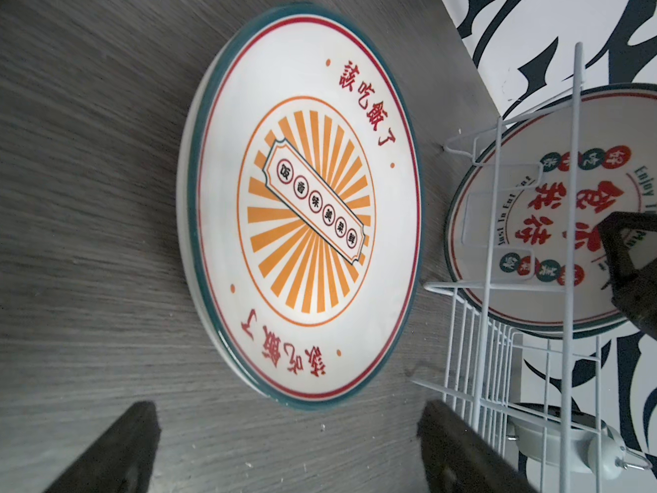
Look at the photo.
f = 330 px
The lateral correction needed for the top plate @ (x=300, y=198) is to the right.
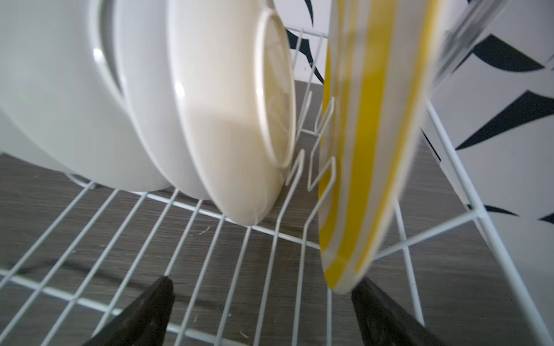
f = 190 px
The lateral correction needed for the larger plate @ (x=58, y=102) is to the left.
